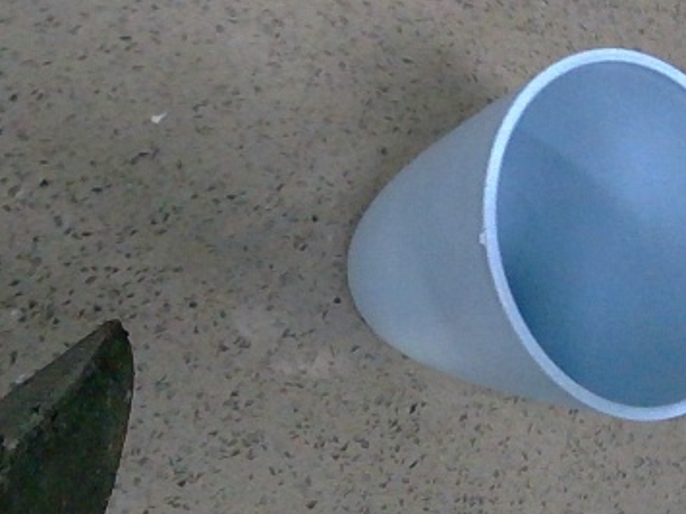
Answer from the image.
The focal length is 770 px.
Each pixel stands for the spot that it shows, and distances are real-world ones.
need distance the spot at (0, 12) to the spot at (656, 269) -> About 192 mm.
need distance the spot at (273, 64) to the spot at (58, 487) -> About 182 mm.
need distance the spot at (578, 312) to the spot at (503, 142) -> About 90 mm.
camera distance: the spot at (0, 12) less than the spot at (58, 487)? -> Nope.
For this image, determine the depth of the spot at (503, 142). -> About 148 mm.
